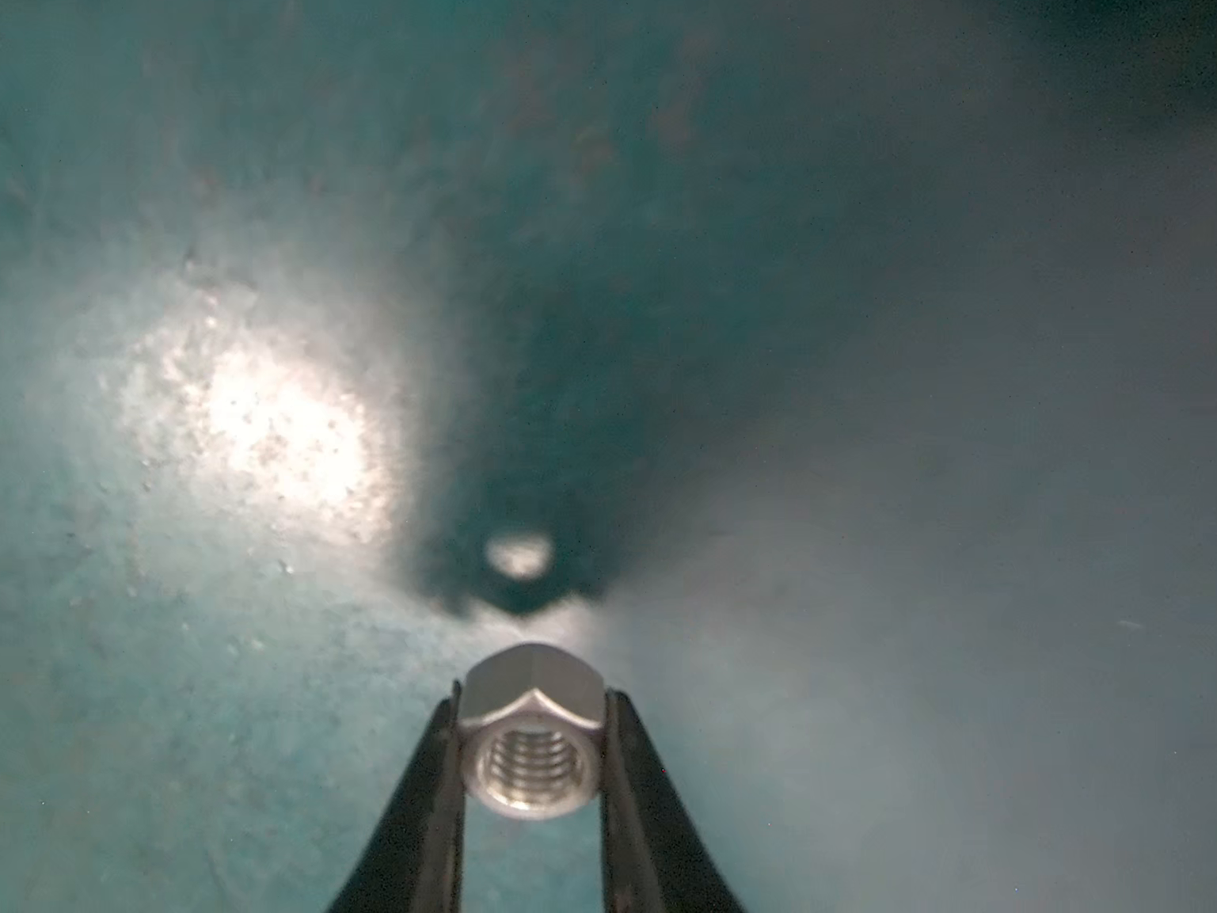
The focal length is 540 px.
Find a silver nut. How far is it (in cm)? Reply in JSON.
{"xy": [534, 697], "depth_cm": 8.4}
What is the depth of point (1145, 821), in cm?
14.5
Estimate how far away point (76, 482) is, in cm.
9.9
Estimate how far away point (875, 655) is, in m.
0.122
